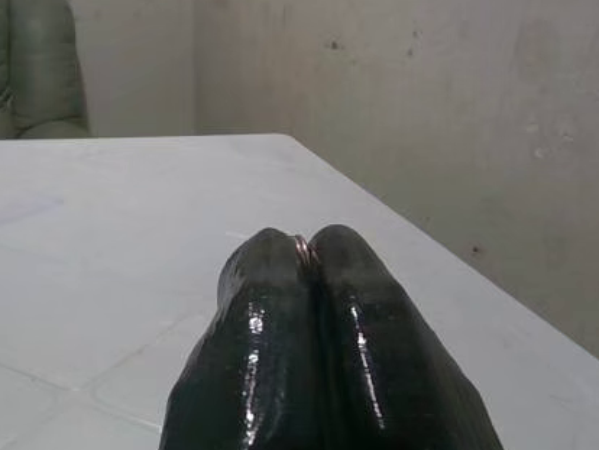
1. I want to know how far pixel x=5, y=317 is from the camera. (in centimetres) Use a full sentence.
In this image, the depth of pixel x=5, y=317 is roughly 35.1 centimetres.
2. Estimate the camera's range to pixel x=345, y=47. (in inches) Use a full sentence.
Measured from the camera, pixel x=345, y=47 is 35.3 inches away.
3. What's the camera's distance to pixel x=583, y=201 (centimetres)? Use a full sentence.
The range from the camera to pixel x=583, y=201 is 53.9 centimetres.
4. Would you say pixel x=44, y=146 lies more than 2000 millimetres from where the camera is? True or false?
False
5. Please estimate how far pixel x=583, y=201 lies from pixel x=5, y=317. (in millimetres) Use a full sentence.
The Euclidean distance from pixel x=583, y=201 to pixel x=5, y=317 measures 476 millimetres.
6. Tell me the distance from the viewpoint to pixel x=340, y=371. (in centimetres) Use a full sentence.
Measured from the camera, pixel x=340, y=371 is 6.7 centimetres away.
